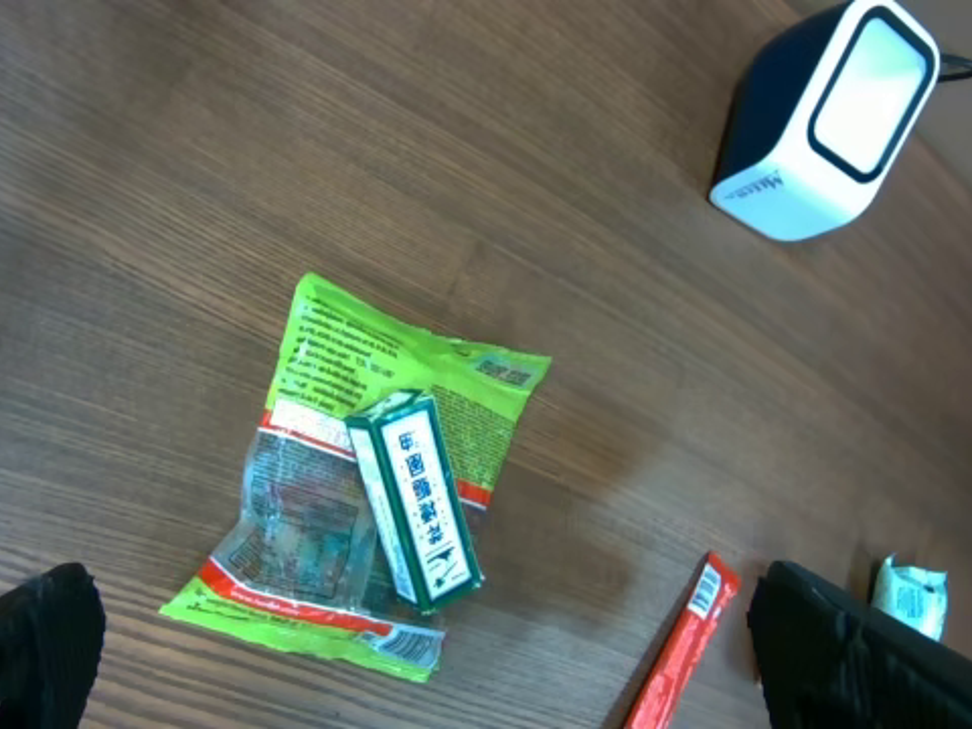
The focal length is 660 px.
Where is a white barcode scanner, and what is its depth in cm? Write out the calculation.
Position in the image: (837, 84)
Edges: (746, 73), (893, 153)
Size in the image = √((893 − 746)² + (153 − 73)²) = 167 px
Real size ≈ 10.2 cm
Distance from the camera = focal length × real size / size in the image = 660 × 10.2 / 167 = 40.3 cm
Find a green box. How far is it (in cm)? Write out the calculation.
Position in the image: (395, 432)
Edges: (385, 398), (446, 601)
Size in the image = √((446 − 385)² + (601 − 398)²) = 212 px
Real size ≈ 9.7 cm
Distance from the camera = focal length × real size / size in the image = 660 × 9.7 / 212 = 30.2 cm
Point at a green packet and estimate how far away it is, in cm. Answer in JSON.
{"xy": [292, 588], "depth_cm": 28.2}
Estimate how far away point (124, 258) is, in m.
0.284
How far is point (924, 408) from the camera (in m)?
0.536
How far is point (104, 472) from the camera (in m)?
0.280
